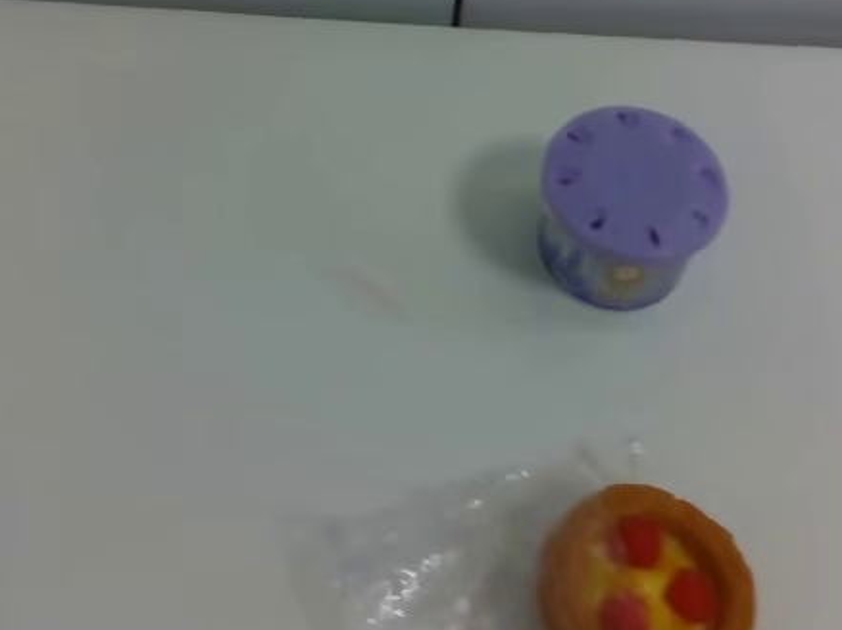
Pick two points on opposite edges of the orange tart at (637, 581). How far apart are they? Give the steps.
Actual size ≈ 7.0 cm
Edge pixels: (541, 581), (752, 581)
Apparent size = 752 − 541 = 211 px
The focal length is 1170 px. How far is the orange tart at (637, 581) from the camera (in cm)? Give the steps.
Distance = focal length × actual size / apparent size = 1170 × 7.0 / 211 = 38.8 cm
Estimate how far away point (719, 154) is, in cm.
57.5
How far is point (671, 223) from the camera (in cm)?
47.0
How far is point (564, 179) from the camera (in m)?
0.477
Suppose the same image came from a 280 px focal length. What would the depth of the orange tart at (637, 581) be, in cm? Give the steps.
Distance = focal length × actual size / apparent size = 280 × 7.0 / 211 = 9.3 cm
